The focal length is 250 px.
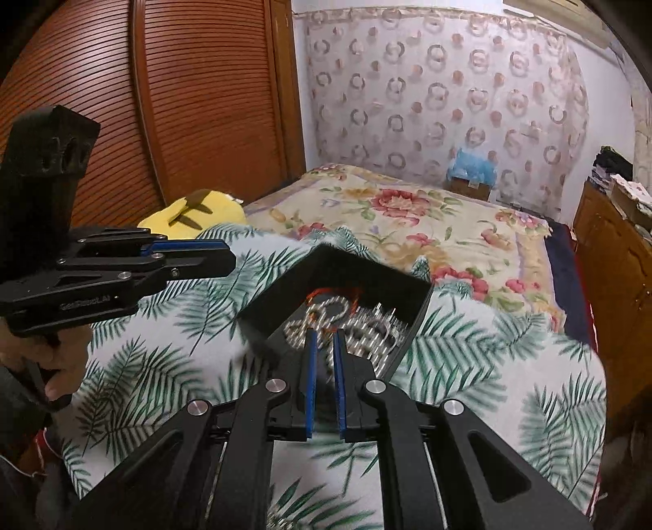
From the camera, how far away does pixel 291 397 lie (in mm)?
77

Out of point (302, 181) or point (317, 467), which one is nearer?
point (317, 467)

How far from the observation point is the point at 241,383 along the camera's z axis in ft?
0.69

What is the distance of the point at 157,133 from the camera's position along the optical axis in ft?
2.07

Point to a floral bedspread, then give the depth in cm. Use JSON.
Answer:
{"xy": [408, 212], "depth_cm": 100.8}

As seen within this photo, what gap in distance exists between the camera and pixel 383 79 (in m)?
1.45

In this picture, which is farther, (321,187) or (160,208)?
(321,187)

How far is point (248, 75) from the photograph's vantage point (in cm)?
84.6

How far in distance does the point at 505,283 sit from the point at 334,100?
6.290 ft

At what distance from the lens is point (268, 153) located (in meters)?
1.16

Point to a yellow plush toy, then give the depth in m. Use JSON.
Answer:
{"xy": [196, 212], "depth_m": 0.660}

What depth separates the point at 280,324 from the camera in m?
0.25

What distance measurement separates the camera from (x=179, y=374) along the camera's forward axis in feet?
0.71

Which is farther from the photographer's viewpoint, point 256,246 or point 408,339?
point 256,246

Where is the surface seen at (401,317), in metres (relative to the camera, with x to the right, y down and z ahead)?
(0.075, 0.041, 0.234)

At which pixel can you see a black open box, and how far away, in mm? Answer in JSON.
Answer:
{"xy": [367, 265], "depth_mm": 244}

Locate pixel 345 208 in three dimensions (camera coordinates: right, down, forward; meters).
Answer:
(0.090, -0.283, 1.052)

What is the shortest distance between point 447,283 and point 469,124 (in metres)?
1.51

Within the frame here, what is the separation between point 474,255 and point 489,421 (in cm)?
74.4

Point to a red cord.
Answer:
(334, 292)

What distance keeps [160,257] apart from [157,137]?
0.87 m
